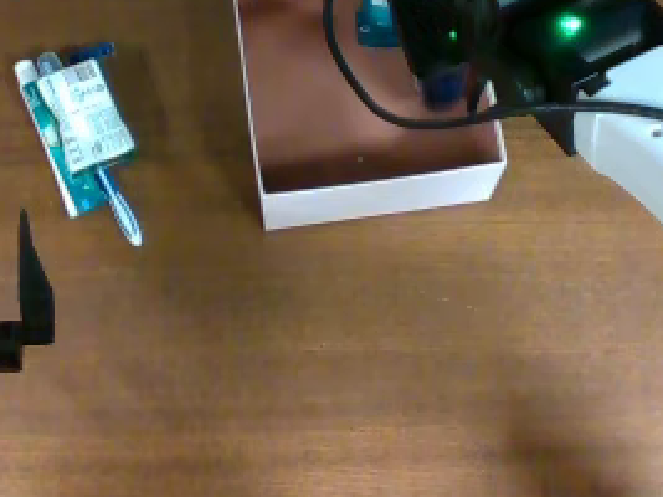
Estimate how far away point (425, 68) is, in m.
0.744
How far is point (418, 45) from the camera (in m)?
0.739
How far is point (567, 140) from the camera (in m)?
0.582
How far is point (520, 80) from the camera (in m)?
0.572
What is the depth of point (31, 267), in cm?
73.4
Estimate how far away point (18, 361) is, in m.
0.736
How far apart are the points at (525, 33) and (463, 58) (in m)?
0.173
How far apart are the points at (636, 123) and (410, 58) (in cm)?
23.2
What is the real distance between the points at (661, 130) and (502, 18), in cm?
12.2
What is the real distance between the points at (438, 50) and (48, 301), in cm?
29.9
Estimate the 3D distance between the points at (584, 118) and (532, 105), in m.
0.030
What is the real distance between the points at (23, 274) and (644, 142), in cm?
40.4
